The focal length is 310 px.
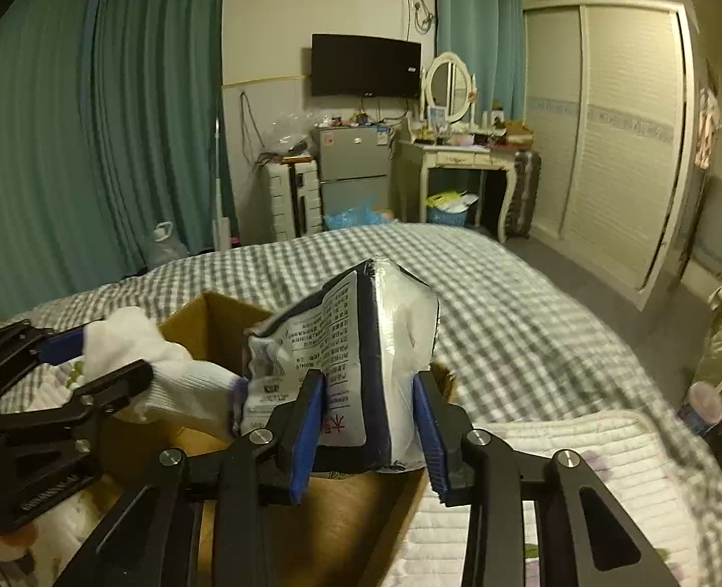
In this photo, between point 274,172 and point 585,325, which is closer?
point 585,325

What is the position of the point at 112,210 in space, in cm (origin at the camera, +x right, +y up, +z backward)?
(-162.1, 54.4, -147.5)

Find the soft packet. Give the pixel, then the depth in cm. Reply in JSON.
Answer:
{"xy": [350, 363], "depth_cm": 10.3}

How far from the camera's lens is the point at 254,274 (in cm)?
43.3

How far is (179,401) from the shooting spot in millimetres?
136

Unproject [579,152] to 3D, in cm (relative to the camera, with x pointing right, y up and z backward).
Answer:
(146.5, 96.4, -154.5)

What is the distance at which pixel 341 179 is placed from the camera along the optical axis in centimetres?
156.8

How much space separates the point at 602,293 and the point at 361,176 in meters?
1.604

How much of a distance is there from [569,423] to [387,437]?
244 mm

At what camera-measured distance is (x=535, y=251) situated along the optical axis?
190.0 centimetres

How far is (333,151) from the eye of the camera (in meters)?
1.478

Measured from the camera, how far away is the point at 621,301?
1385 mm

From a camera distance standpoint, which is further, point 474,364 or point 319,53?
point 319,53

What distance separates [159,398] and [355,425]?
0.113 m

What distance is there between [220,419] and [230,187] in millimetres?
1911

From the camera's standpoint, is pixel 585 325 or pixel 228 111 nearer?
pixel 585 325

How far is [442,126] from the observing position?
1.759 m

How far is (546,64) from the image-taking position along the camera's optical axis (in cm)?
150.6
